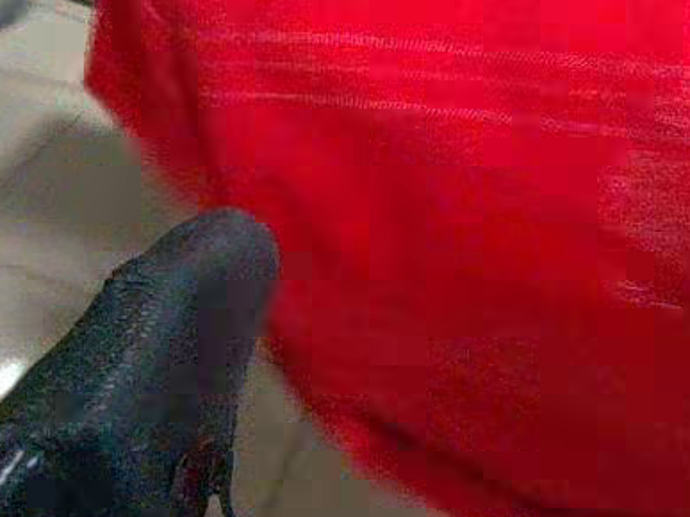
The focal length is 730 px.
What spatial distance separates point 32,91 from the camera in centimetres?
93.1

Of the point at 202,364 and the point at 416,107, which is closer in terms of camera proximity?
the point at 202,364

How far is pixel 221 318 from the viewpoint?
8.5 centimetres

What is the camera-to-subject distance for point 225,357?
8.8cm

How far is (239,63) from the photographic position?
19.1cm

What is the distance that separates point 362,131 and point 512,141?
0.04 metres

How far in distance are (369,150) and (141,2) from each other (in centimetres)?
7.3

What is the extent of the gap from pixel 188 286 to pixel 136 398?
14mm

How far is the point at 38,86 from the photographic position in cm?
93.4

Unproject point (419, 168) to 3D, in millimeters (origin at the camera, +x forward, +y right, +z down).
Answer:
(186, 19, -23)

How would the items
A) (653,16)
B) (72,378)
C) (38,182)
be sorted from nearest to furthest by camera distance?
(72,378) < (653,16) < (38,182)

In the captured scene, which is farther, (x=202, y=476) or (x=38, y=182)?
(x=38, y=182)

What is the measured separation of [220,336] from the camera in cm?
8.5

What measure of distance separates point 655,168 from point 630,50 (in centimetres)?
2.9

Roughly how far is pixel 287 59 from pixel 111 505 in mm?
140

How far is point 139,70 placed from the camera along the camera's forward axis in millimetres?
211

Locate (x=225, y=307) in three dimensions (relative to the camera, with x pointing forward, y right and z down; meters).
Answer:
(0.085, -0.013, 0.005)

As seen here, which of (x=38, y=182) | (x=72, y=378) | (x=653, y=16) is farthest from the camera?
(x=38, y=182)

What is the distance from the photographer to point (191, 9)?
0.19 m

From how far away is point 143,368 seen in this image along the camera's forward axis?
0.07 meters

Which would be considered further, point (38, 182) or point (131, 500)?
point (38, 182)

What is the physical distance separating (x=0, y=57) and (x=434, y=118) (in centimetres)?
91.9

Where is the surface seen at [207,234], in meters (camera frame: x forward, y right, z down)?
(0.092, -0.017, -0.003)
